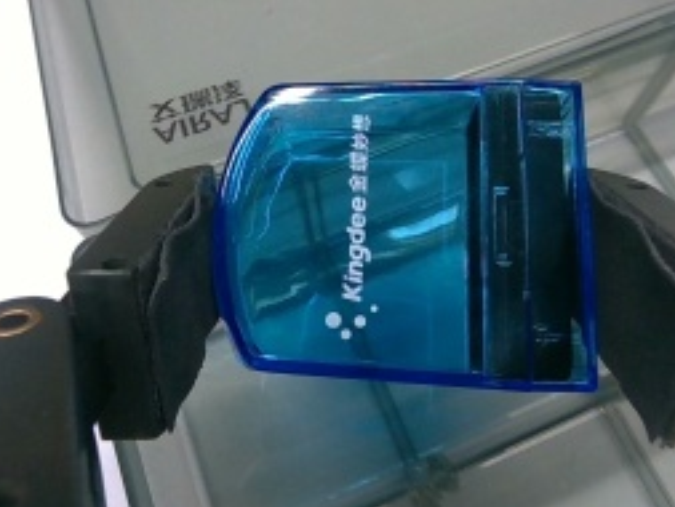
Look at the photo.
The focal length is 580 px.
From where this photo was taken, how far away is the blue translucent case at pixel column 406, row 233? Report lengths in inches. Roughly 3.8 inches from the viewpoint.
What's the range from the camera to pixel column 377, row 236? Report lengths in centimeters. Pixel column 377, row 236 sits about 9.7 centimeters away.
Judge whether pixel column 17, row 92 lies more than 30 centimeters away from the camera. Nope
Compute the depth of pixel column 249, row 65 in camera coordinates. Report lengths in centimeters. Depth: 17.8 centimeters.
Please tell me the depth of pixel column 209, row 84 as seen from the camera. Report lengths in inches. That's 6.9 inches.
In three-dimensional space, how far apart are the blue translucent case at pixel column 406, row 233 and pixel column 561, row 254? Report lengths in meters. Approximately 0.025 meters.
